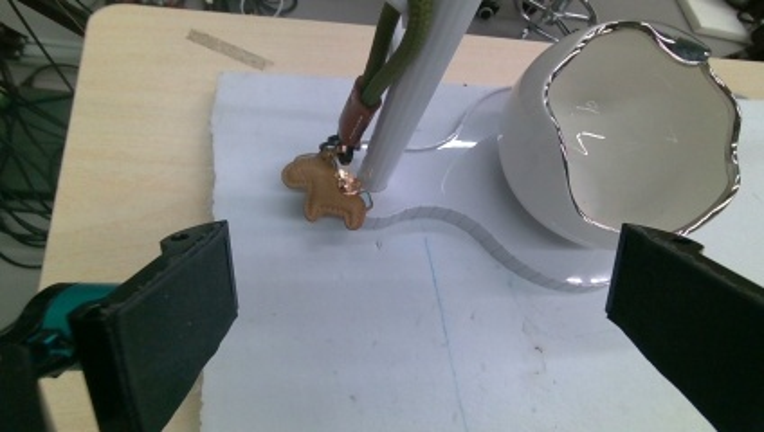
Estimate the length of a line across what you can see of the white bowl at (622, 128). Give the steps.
True span ≈ 13.7 cm
Opposite edges: (502, 157), (737, 110)
Span in the image = √((737 − 502)² + (157 − 110)²) = 240 px
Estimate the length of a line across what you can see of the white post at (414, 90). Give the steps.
True span ≈ 1.7 cm
Opposite edges: (396, 82), (430, 98)
Span in the image = √((430 − 396)² + (98 − 82)²) = 38 px
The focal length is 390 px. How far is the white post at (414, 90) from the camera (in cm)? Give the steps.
Distance = focal length × true span ÷ span in the image = 390 × 1.7 ÷ 38 = 17.4 cm
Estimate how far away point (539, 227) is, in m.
0.268
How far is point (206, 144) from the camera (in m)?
0.270
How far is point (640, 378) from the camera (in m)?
0.255
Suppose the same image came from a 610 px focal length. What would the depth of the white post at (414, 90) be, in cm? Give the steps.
Distance = focal length × true span ÷ span in the image = 610 × 1.7 ÷ 38 = 27.3 cm
